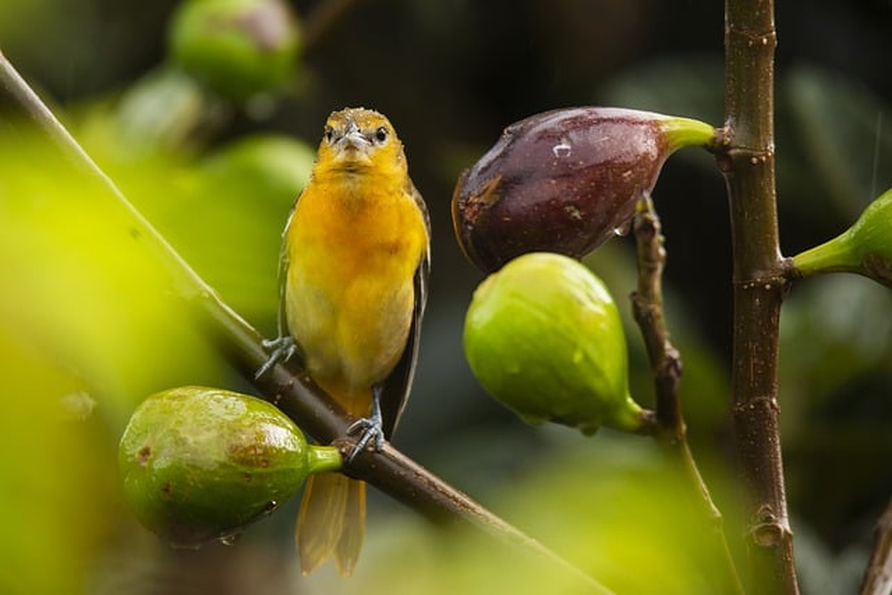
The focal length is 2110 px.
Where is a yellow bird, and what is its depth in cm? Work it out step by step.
Location: (354, 305)
Opposite edges: (337, 569), (363, 109)
Size in the image = √((363 - 337)² + (569 - 109)²) = 461 px
Real size ≈ 16.5 cm
Distance from the camera = focal length × real size / size in the image = 2110 × 16.5 / 461 = 75.5 cm
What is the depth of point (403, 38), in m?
0.990
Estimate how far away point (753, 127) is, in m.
0.446
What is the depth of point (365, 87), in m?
0.982
